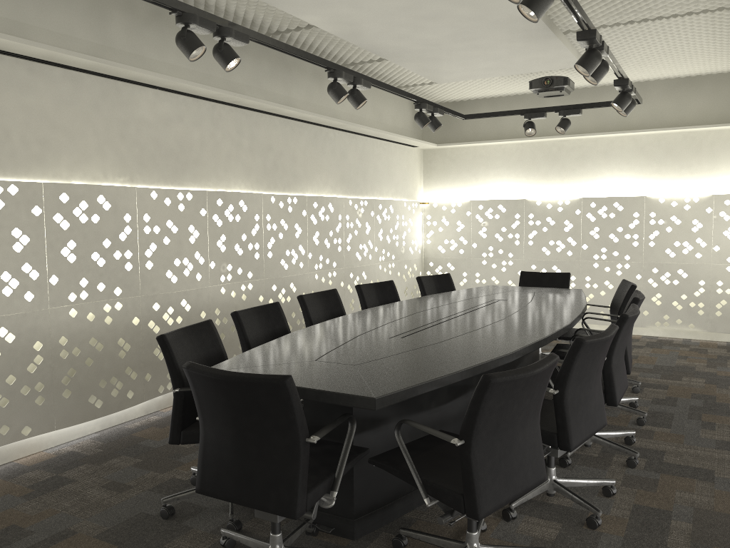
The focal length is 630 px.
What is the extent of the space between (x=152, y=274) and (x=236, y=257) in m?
0.80

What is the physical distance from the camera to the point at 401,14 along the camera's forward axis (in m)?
2.94

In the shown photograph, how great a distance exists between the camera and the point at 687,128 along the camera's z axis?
5.91 meters

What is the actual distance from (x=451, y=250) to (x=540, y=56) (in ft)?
12.0

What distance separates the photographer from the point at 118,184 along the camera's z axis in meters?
3.72

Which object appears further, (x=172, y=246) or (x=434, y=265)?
(x=434, y=265)

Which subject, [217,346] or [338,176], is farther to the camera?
[338,176]

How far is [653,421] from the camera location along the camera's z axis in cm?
374

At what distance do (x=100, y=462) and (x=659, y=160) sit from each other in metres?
5.64

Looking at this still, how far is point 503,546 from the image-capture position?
84.5 inches

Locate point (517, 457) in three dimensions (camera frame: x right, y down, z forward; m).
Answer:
(0.48, 0.58, 2.01)

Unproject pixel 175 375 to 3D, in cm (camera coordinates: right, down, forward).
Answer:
(-75, 40, 251)

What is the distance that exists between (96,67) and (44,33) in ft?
0.96

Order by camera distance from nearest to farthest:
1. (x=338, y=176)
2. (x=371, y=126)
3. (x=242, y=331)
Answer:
1. (x=242, y=331)
2. (x=338, y=176)
3. (x=371, y=126)

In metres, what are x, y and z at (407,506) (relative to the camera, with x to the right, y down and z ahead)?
(0.17, 0.96, 2.60)

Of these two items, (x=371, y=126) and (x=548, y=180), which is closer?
(x=371, y=126)

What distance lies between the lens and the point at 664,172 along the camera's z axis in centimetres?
624

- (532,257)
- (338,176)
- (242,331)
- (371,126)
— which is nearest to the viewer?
(242,331)

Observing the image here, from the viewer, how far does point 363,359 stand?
2.48 m

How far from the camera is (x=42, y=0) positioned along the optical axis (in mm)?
3267

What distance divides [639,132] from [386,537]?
510 cm

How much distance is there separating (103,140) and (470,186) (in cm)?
452

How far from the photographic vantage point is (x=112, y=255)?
3.63 metres
